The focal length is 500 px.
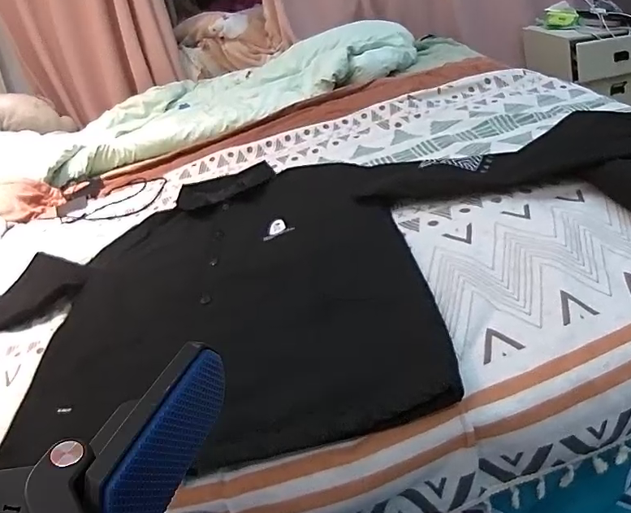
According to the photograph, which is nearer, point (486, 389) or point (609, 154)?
point (486, 389)

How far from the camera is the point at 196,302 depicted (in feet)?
2.022

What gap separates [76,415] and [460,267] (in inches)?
17.92

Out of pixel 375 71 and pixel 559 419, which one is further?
pixel 375 71

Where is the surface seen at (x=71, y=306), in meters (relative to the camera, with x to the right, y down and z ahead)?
(-0.394, 0.085, 0.733)

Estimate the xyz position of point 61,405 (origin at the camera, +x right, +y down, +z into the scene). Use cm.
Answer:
(-29.6, 17.0, 50.3)

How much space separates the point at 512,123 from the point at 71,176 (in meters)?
1.234

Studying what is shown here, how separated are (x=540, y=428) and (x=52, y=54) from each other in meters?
2.172

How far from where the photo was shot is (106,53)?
1757 millimetres

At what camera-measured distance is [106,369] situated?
53.2 cm

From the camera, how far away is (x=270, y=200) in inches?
32.97

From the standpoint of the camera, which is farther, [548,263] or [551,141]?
[551,141]

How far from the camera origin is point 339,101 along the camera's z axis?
1.325 meters

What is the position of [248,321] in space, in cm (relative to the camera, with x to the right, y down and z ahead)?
(-7.7, 7.3, 56.1)

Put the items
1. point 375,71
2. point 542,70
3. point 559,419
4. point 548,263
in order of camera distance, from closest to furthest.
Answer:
point 559,419 < point 548,263 < point 375,71 < point 542,70

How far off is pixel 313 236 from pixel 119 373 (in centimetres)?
31.6

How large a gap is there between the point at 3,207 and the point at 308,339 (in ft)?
3.658

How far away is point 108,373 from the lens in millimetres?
524

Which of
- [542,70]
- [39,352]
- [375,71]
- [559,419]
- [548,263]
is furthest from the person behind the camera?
[542,70]

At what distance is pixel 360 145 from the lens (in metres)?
0.986

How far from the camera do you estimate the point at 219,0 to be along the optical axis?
7.393 feet

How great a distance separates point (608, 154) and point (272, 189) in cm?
55.2

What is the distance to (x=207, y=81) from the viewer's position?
1.734m
